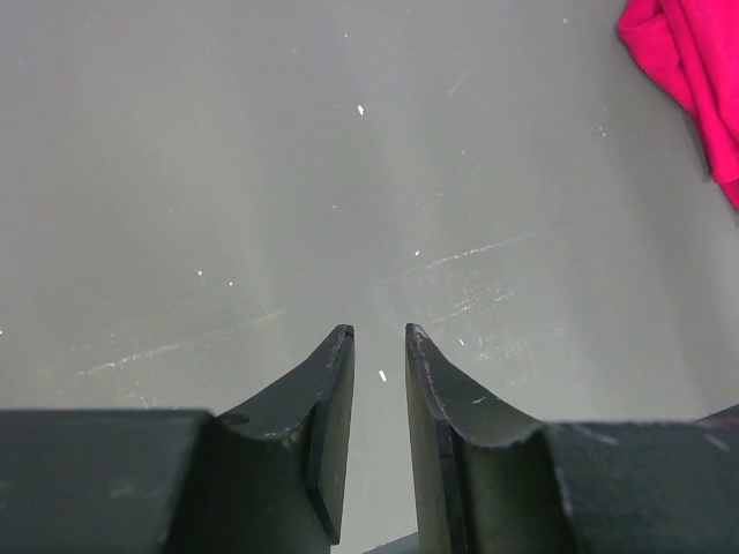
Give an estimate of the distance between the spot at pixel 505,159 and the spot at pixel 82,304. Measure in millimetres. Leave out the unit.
306
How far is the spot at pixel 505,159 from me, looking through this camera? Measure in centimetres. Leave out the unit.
32.7
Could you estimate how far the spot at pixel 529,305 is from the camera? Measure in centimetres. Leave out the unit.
33.4
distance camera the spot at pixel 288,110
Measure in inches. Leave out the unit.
12.0
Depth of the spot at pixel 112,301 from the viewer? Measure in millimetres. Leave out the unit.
294
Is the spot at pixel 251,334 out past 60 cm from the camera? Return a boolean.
false
